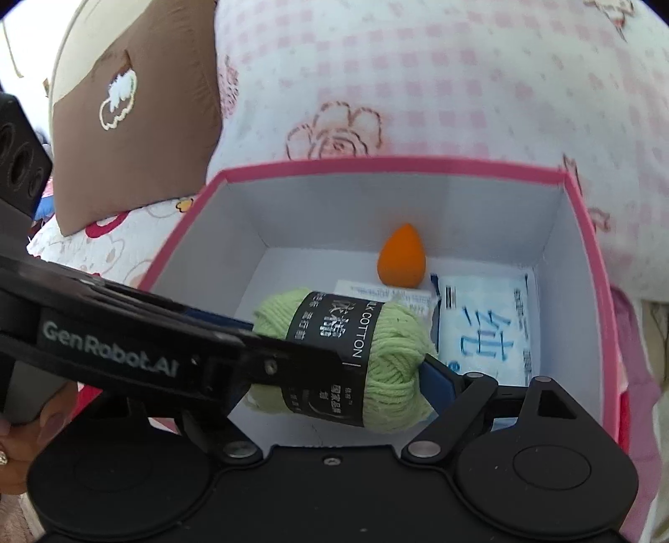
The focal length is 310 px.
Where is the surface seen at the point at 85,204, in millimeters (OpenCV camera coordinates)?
(-549, -183, 514)

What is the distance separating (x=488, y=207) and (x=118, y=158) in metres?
0.562

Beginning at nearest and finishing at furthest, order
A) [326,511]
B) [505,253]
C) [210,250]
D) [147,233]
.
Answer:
1. [326,511]
2. [505,253]
3. [210,250]
4. [147,233]

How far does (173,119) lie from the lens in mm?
351

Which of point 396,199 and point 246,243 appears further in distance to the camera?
point 246,243

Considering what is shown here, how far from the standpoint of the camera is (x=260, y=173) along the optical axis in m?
0.244

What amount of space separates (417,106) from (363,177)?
0.086 m

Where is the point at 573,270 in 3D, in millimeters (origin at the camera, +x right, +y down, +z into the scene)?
(149, -9, 146)

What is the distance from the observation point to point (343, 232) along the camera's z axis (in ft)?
0.921

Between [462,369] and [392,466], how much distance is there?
6.07 inches

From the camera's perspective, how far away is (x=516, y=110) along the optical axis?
0.187 metres

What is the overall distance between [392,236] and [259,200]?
0.408ft

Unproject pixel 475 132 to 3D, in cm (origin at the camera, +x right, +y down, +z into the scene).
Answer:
(11.9, -12.6, 21.0)

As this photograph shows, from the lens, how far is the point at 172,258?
21.8 cm

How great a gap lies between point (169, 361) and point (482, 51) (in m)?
0.291

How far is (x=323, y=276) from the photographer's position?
294mm

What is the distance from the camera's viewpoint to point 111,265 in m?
0.432

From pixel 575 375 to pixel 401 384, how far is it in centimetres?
10.5

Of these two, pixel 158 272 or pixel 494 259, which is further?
pixel 494 259

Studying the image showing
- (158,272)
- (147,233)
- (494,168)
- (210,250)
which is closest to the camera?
(494,168)

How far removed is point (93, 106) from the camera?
384 mm

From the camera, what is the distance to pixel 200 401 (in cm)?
7.0

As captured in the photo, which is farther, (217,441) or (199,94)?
(199,94)
